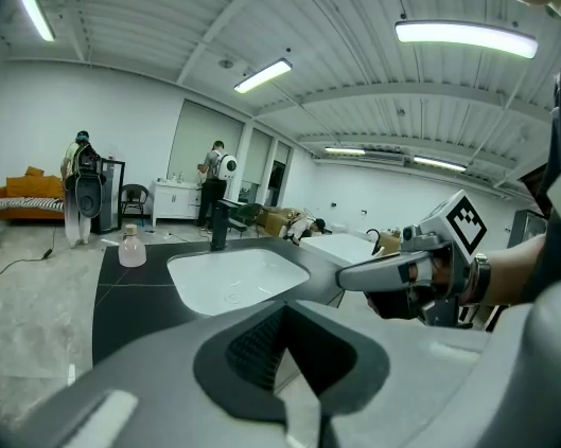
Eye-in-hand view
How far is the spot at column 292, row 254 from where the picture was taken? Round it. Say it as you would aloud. seventy-four centimetres
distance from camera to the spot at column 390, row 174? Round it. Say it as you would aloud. three hundred ninety centimetres
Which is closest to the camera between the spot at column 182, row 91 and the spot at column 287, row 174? the spot at column 182, row 91
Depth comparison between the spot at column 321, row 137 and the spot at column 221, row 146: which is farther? the spot at column 321, row 137
